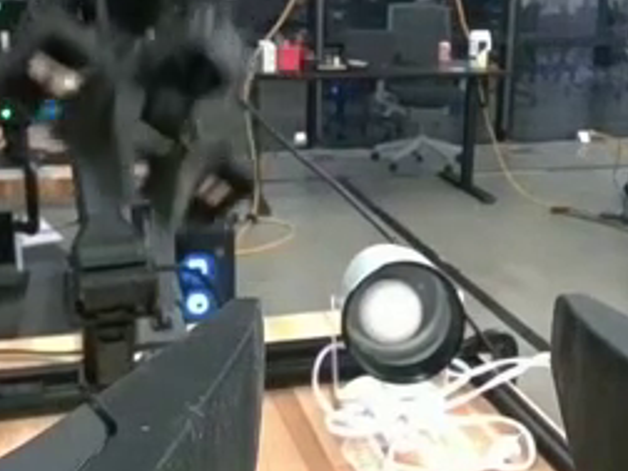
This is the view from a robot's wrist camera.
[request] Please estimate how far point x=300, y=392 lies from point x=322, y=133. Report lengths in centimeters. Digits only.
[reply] 462.4
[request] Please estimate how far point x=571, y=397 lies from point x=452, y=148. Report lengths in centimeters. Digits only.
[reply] 564.8
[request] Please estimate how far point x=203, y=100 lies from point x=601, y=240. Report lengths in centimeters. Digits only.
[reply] 404.6
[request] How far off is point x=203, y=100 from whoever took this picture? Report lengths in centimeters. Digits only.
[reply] 52.9
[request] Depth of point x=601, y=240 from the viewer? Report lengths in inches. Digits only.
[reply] 167.2
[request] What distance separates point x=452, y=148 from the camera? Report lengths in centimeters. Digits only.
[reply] 563.5
